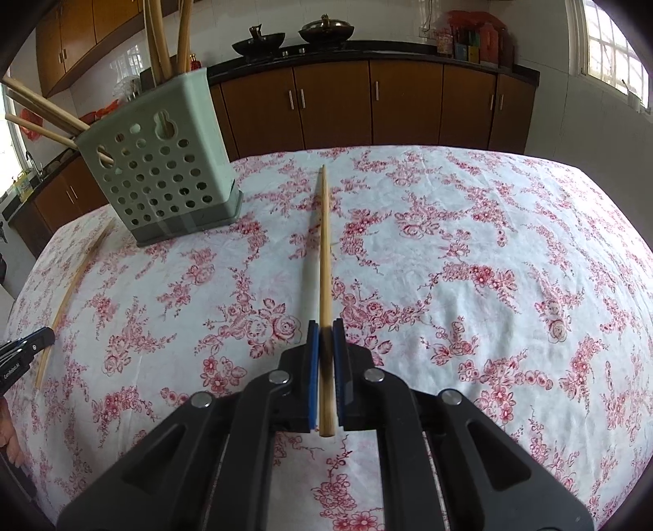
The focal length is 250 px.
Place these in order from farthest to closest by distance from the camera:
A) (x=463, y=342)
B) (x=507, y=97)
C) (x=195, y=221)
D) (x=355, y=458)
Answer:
(x=507, y=97) → (x=195, y=221) → (x=463, y=342) → (x=355, y=458)

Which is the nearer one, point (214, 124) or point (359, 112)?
point (214, 124)

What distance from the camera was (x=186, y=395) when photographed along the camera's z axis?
4.58 inches

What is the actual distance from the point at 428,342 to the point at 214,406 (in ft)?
0.371

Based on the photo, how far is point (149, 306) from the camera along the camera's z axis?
16.1 centimetres

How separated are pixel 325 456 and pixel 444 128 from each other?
5.107ft

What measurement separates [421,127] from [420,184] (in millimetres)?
1249

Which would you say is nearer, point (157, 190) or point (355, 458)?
point (355, 458)

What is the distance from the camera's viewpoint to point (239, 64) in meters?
1.201

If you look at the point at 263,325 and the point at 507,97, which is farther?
the point at 507,97

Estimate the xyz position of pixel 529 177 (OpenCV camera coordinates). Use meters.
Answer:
(0.288, -0.125, 0.251)

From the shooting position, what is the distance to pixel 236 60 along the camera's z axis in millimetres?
1181

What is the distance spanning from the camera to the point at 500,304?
0.136 metres

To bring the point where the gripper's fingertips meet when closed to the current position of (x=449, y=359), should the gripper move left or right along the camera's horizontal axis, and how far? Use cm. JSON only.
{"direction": "right", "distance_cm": 6.7}

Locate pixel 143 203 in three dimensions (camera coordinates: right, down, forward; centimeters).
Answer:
(-17.0, -5.9, 18.3)

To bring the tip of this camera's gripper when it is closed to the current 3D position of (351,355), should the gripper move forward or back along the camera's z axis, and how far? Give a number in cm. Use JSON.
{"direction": "back", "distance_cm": 3.6}

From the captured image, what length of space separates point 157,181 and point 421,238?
0.738 feet

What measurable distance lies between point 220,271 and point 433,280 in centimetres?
15.3

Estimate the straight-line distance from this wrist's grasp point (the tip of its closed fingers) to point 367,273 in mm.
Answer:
55

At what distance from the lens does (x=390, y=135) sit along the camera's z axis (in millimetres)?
1223

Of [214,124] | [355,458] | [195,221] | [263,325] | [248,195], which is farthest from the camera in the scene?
[248,195]

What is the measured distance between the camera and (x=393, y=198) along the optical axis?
22.3cm

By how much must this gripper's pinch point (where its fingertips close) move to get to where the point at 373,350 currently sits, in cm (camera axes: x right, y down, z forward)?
(2.5, 0.9, 0.0)

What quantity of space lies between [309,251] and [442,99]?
1.401 m

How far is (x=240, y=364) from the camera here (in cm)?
13.0

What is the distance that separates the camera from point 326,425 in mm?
97

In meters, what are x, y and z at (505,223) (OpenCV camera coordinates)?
(0.170, -0.041, 0.190)
